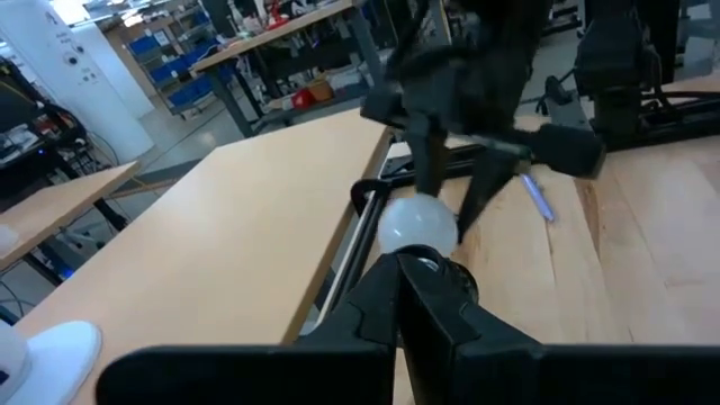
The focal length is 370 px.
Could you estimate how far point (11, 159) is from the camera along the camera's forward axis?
179.6cm

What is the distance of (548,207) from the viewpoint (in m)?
0.47

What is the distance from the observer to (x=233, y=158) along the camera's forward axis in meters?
1.13

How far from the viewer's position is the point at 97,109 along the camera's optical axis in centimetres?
396.8

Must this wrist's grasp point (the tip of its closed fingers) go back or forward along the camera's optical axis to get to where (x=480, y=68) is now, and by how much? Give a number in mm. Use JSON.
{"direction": "forward", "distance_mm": 120}

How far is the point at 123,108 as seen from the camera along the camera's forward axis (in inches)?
167.59

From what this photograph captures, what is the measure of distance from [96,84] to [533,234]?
4.95 metres

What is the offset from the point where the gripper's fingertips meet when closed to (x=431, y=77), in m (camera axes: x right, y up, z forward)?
(0.036, 0.106, 0.135)

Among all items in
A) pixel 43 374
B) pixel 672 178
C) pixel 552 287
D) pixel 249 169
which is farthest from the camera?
pixel 249 169

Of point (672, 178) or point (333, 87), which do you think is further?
point (333, 87)

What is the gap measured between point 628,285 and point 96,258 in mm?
1063

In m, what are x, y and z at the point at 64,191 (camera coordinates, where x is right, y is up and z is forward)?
(-1.191, 0.057, 1.437)

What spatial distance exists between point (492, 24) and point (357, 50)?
2.58 m

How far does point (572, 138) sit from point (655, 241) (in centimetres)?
25.2

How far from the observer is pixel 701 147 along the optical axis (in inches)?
18.10

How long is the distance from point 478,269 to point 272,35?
2120 millimetres

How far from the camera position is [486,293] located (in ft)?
1.32

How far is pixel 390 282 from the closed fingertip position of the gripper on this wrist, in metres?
0.03

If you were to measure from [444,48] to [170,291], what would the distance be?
2.032ft

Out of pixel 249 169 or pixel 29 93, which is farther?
pixel 29 93

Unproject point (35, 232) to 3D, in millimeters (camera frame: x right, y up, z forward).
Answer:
(-1007, -81, 1107)

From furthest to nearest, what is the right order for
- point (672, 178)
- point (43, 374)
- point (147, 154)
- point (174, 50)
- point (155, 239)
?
point (174, 50) → point (147, 154) → point (155, 239) → point (43, 374) → point (672, 178)

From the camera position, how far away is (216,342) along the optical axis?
1.610 ft

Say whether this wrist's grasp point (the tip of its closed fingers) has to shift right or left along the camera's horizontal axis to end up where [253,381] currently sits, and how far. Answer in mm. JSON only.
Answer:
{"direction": "left", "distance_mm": 20}

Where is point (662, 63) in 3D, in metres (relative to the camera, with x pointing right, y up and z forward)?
(0.599, 0.286, 0.723)

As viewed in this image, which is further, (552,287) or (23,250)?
(23,250)

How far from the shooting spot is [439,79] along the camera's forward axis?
9.54 inches
